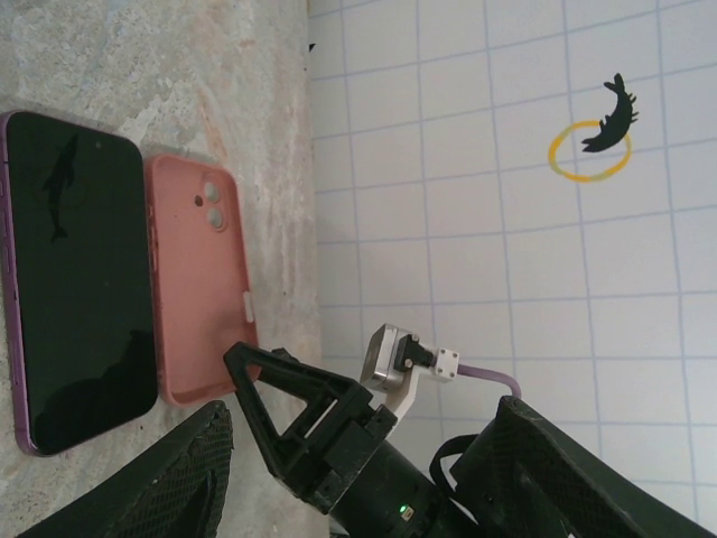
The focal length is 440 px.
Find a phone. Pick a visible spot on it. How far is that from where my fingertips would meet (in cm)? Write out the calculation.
Where the fingertips would meet: pixel (363, 422), depth ≈ 9.6 cm
Phone: pixel (73, 207), depth ≈ 19.8 cm
Forward = object depth − fingertip depth = 19.8 − 9.6 = 10.2 cm
Right of the fingertips ≈ -13.0 cm
Down from the fingertips ≈ -6.2 cm
Distance = √(forward² + right² + down²) = √(10.2² + (-13.0)² + (-6.2)²) = 17.6 cm
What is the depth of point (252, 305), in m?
0.345
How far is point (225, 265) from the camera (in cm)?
31.5
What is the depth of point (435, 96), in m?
0.521
